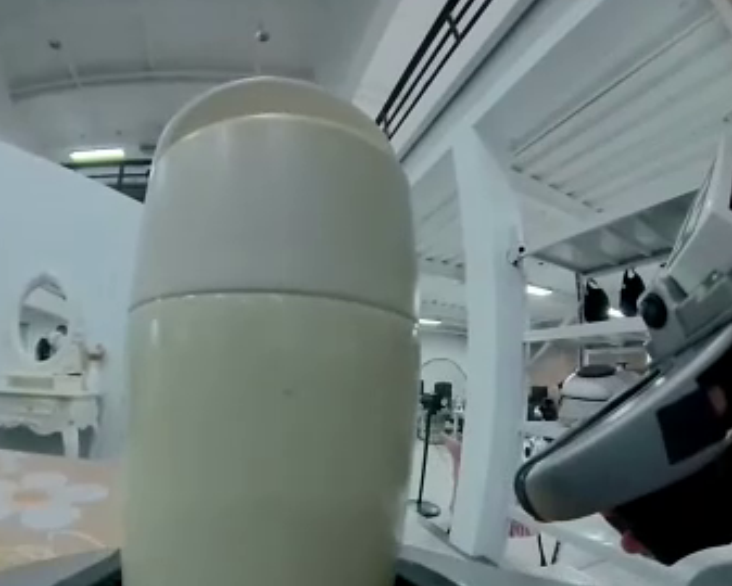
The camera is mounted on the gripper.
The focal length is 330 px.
Given the rounded lid at column 270, row 192 and the point at column 103, row 398, return the one closer to the camera. Answer in a sentence. Looking at the rounded lid at column 270, row 192 and the point at column 103, row 398, the camera sits closer to the rounded lid at column 270, row 192.
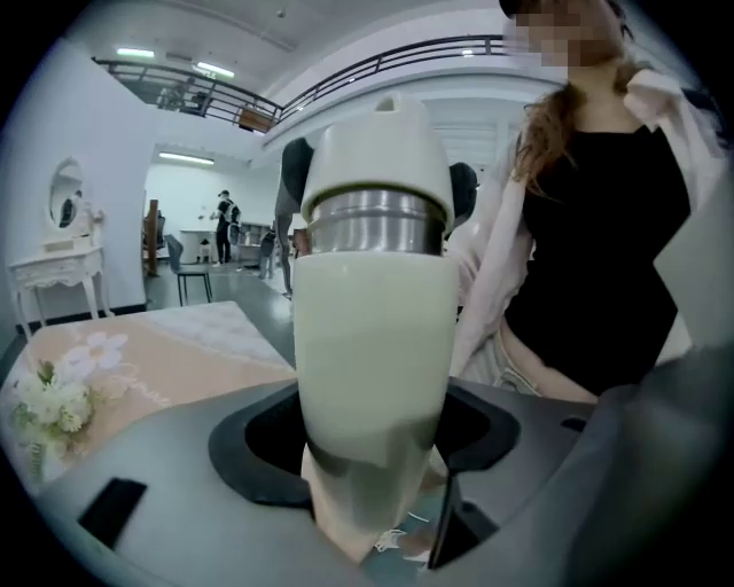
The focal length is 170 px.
Given the point at column 350, row 219 and the point at column 268, row 154, return the one closer to the camera. Answer in a sentence. Looking at the point at column 350, row 219 and the point at column 268, row 154, the camera sits closer to the point at column 350, row 219.
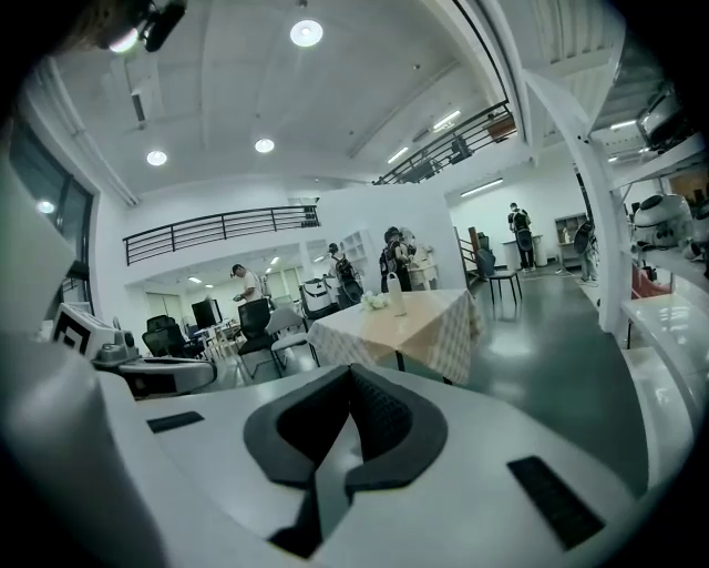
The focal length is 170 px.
Given the point at column 308, row 178 and the bottle at column 393, row 292, return the one closer to the camera. Answer in a sentence. Looking at the point at column 308, row 178 and the bottle at column 393, row 292, the camera sits closer to the bottle at column 393, row 292.
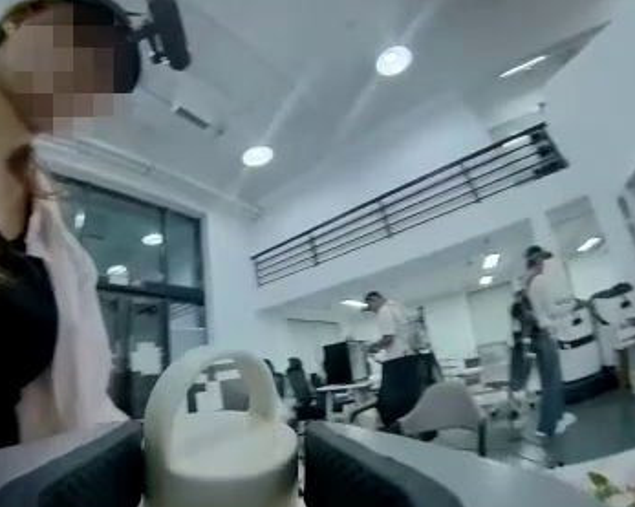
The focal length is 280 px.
Given the point at column 277, row 284 and the lid at column 220, row 456, return the one closer to the camera. Answer in a sentence. Looking at the point at column 277, row 284 and the lid at column 220, row 456, the camera sits closer to the lid at column 220, row 456.
